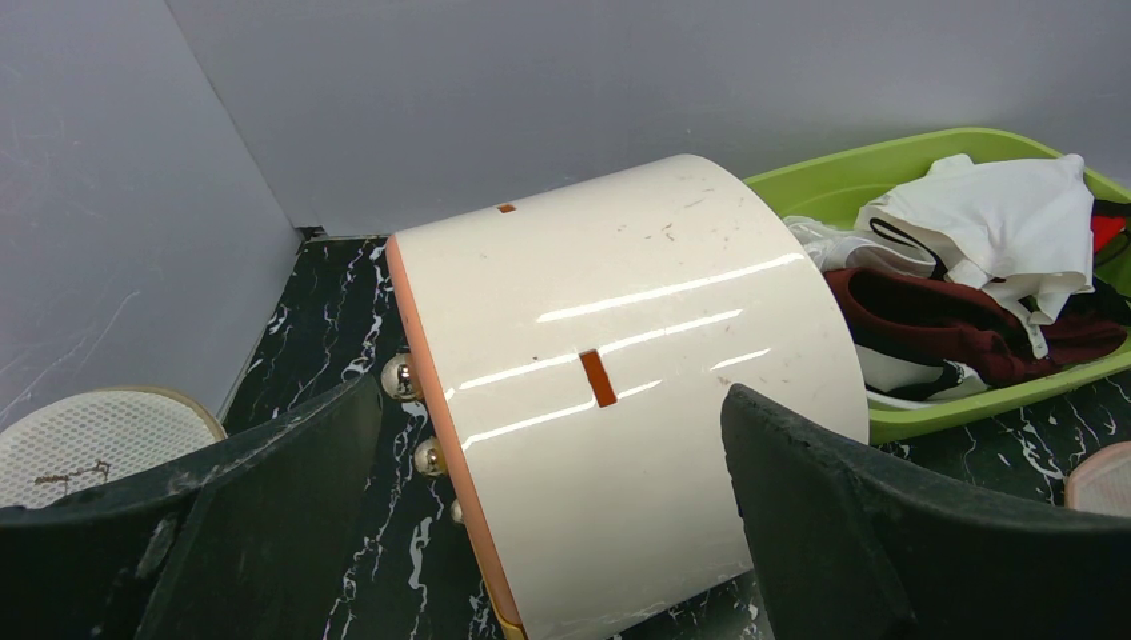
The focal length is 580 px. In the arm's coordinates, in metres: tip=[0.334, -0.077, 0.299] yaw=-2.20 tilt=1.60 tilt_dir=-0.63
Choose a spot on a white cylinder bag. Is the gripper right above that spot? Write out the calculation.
White cylinder bag: at (614, 294)
Where the gripper would land: (569, 524)
Gap right in the image ~ 0.022 m
Gap up in the image ~ 0.079 m
Image right, in the arm's axes = (cos(yaw), sin(yaw)) = (cos(-2.20), sin(-2.20)) = (-0.589, -0.808)
Image up, in the arm's axes = (-sin(yaw), cos(yaw)) = (0.808, -0.589)
Move = gap right * image right + gap up * image up = 0.022 * (-0.589, -0.808) + 0.079 * (0.808, -0.589) = (0.051, -0.064) m
Target = tip + move = (0.334, -0.077) + (0.051, -0.064) = (0.385, -0.141) m
Length of the move = sqrt(0.051**2 + (-0.064)**2) = 0.082 m
Lined up (within 0.02 m)? 0.082 >= 0.02, so no
